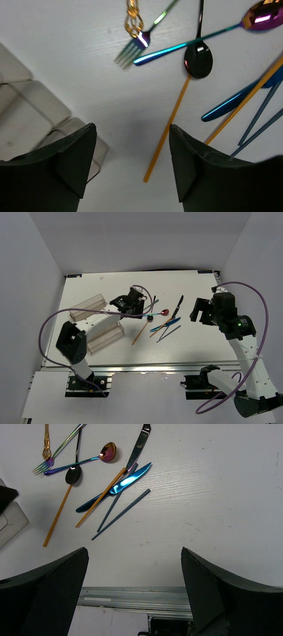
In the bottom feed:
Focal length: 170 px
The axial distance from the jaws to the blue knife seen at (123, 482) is 26cm.
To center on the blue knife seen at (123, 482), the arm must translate left.
